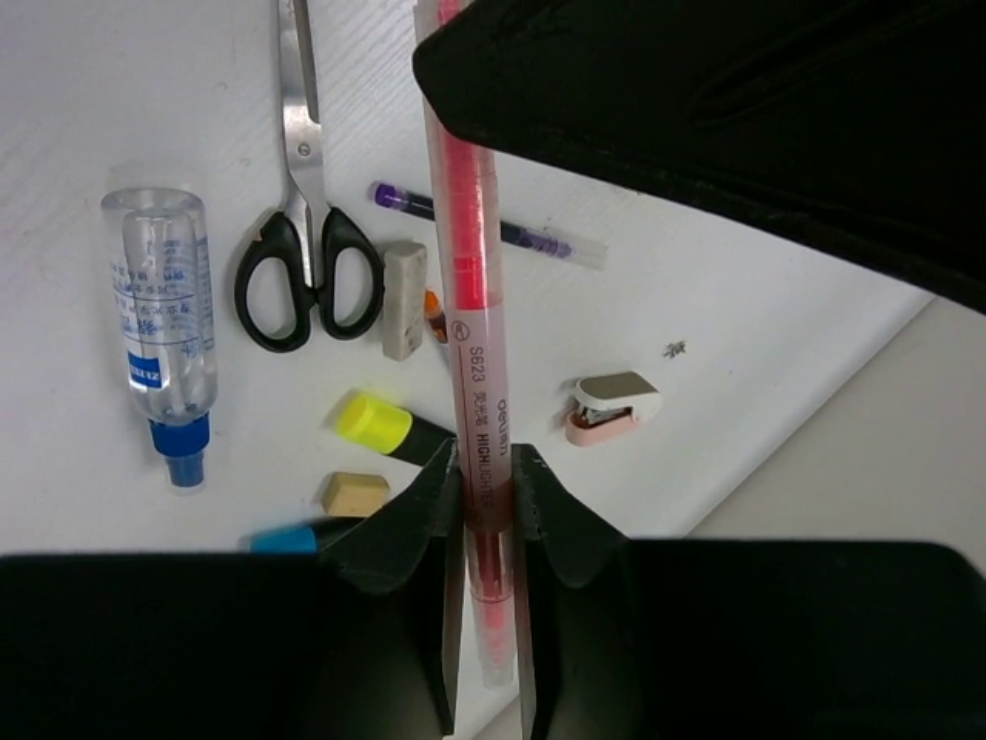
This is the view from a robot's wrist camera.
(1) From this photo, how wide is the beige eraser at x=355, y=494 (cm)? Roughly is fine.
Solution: roughly 3 cm
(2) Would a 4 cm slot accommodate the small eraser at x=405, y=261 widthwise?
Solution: yes
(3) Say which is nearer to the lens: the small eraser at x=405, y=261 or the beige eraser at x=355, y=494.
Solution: the small eraser
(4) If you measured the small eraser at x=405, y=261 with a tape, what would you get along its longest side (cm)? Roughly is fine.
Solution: roughly 6 cm
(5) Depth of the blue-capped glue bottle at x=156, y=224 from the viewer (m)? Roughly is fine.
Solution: roughly 0.20 m
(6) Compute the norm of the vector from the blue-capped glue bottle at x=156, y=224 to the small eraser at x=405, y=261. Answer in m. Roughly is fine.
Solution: roughly 0.10 m
